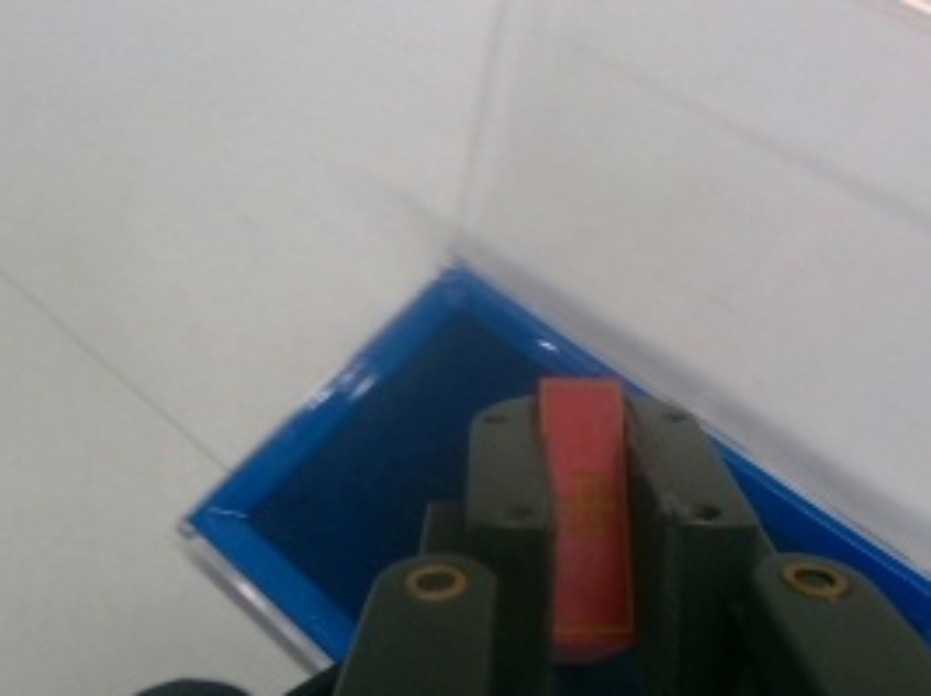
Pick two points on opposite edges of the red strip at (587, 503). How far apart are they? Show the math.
Physical span ≈ 3.9 cm
Edge pixels: (580, 380), (596, 660)
Span in the image = √((596 − 580)² + (660 − 380)²) = 280 px
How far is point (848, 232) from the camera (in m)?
0.202
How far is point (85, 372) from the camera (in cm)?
19.0
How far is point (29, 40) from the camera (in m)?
0.247
